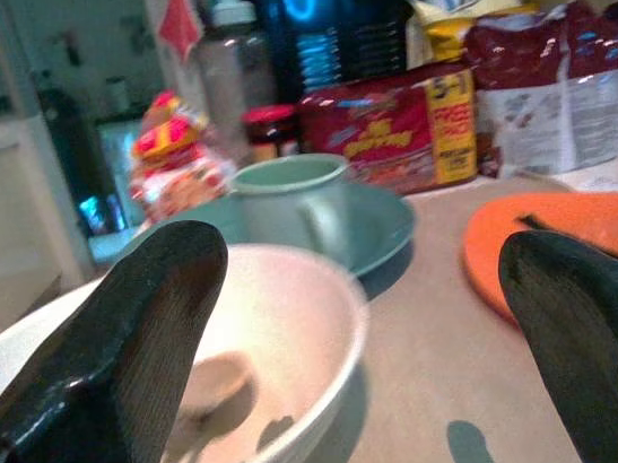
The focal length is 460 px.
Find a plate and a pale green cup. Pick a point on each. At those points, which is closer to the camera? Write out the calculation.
Plate: pixel (382, 218), depth ≈ 37.6 cm
Pale green cup: pixel (292, 197), depth ≈ 28.4 cm
Depths: 28.4 < 37.6
Answer: pale green cup
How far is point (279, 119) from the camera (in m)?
0.50
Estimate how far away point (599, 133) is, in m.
0.48
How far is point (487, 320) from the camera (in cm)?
26.5
